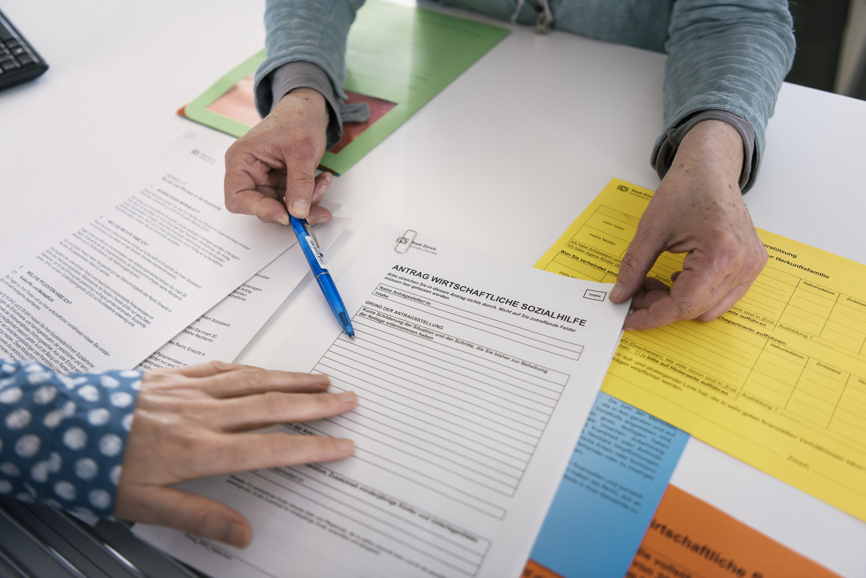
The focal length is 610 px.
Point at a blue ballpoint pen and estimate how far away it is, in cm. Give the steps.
Location: (320, 272)
Edge pixels: (286, 211), (352, 338)
Size in the image = √((352 - 286)² + (338 - 211)²) = 143 px
Actual size ≈ 10.5 cm
Distance from the camera = focal length × actual size / size in the image = 610 × 10.5 / 143 = 44.8 cm
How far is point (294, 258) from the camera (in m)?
0.48
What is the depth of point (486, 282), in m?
0.45
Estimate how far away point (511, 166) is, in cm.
54.3
